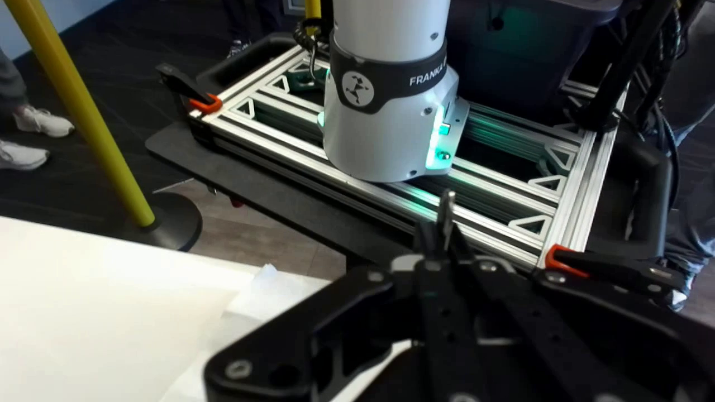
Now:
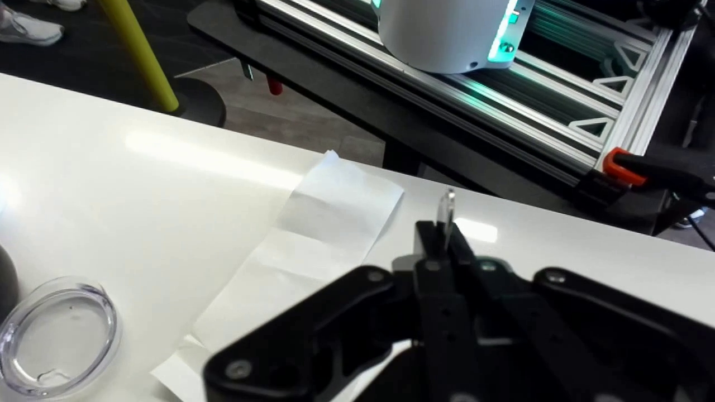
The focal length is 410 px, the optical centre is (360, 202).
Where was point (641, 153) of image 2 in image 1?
[581, 248]
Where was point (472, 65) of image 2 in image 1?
[412, 173]
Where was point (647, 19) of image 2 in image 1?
[573, 124]
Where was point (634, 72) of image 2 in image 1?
[566, 171]
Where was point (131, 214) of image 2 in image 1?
[52, 347]
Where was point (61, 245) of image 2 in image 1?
out of view
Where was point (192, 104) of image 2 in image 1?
[168, 217]
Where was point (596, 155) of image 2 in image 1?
[538, 252]
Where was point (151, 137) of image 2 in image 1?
[88, 261]
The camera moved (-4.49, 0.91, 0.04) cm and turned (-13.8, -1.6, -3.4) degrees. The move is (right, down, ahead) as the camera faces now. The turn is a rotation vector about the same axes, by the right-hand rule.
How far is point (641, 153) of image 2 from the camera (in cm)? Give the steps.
Same point in image 1: (581, 248)
Lens distortion: small
Corrected for the turn = (581, 248) rotated by (13.8, 1.6, 3.4) degrees = (595, 162)
Disparity in x = 595 - 641 = -46 px
Pixels from centre = 595 - 360 = 235 px
Depth = (focal length × move right - pixels from centre × move ahead) / disparity = (410 × (-4.49) - 235 × 0.04) / (-46) = (-1840.9 - 9.4) / (-46) = -1850.3 / (-46) = 40.2 cm
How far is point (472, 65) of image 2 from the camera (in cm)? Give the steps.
Same point in image 1: (412, 173)
Lens distortion: small
Corrected for the turn = (412, 173) rotated by (13.8, 1.6, 3.4) degrees = (431, 73)
Disparity in x = 431 - 472 = -41 px
Pixels from centre = 431 - 360 = 71 px
Depth = (focal length × move right - pixels from centre × move ahead) / disparity = (410 × (-4.49) - 71 × 0.04) / (-41) = (-1840.9 - 2.84) / (-41) = -1843.74 / (-41) = 45.0 cm
